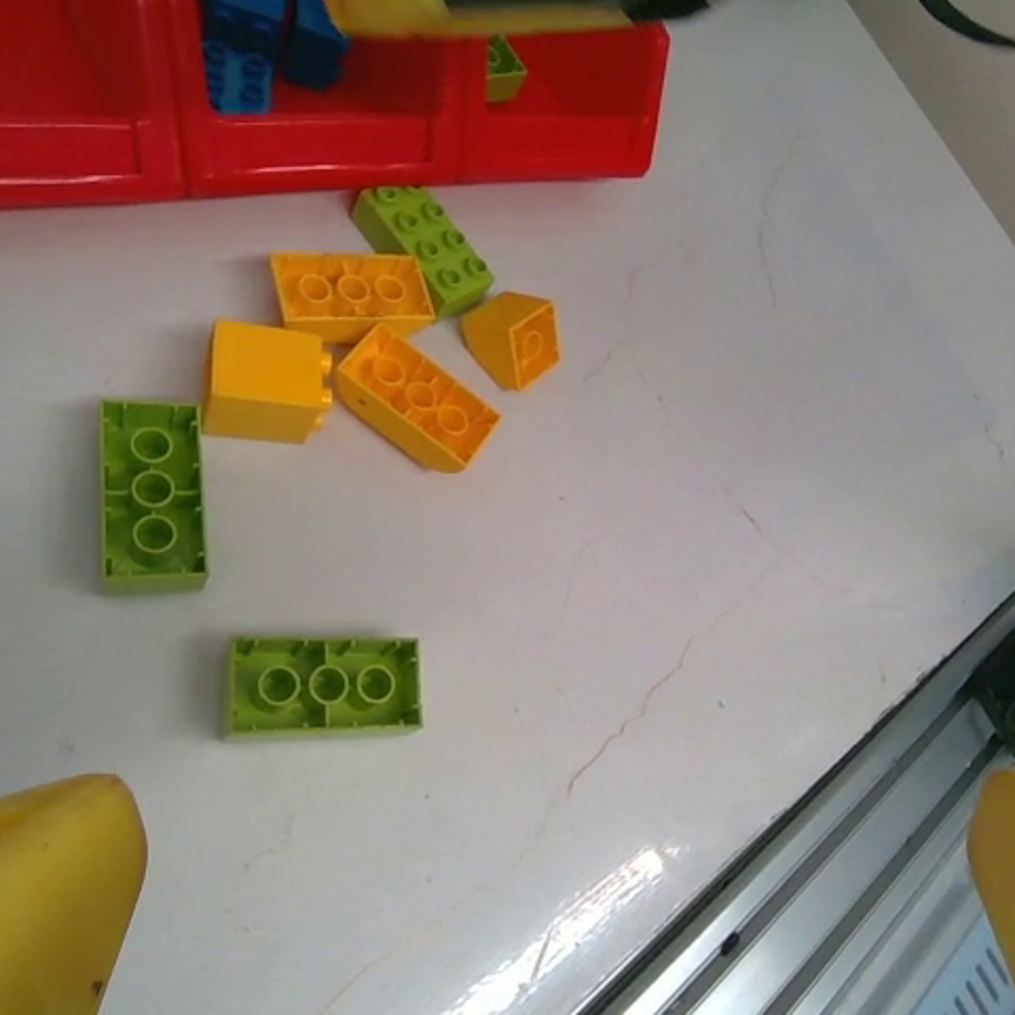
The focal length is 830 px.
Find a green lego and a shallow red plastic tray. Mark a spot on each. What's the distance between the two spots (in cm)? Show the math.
Green lego: at (400, 220), depth ≈ 36.2 cm
Shallow red plastic tray: at (66, 96), depth ≈ 33.3 cm
Offset across the image ≈ 13.7 cm
Depth offset = 36.2 - 33.3 = 2.9 cm
Straight-line distance = √(offset across the image² + depth offset²) = √(13.7² + 2.9²) = 14.0 cm
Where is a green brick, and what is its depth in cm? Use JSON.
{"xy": [151, 438], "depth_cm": 28.2}
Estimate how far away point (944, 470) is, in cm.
51.4
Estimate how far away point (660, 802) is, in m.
0.339
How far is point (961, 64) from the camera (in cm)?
70.7
